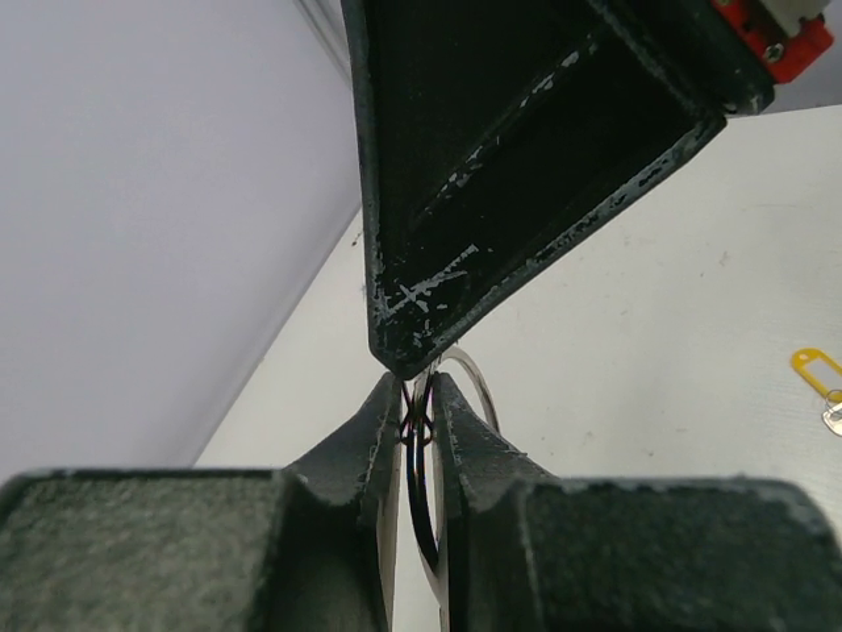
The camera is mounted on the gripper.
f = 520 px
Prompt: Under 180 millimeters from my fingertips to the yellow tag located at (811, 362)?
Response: No.

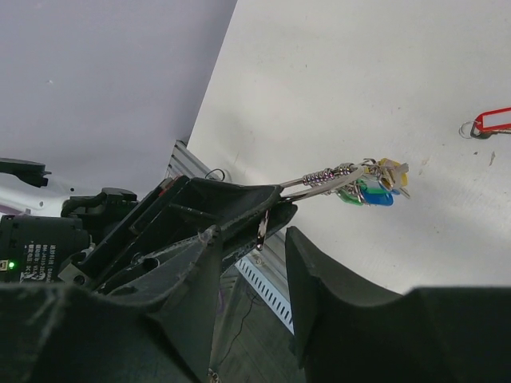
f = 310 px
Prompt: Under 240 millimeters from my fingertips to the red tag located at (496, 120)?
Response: No.

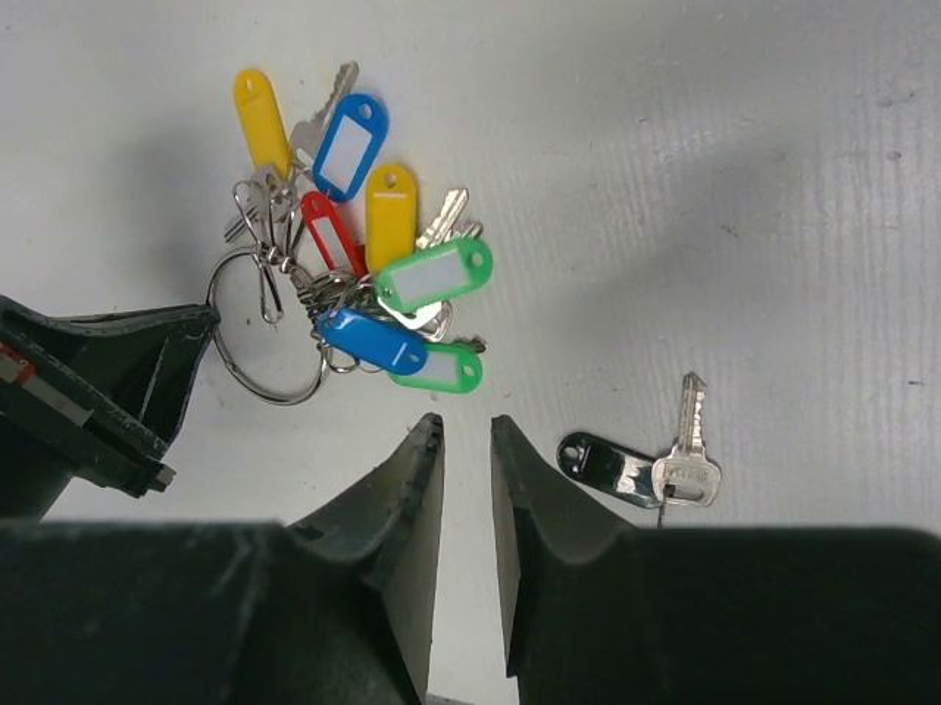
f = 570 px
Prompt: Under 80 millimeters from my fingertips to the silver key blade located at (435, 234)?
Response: No.

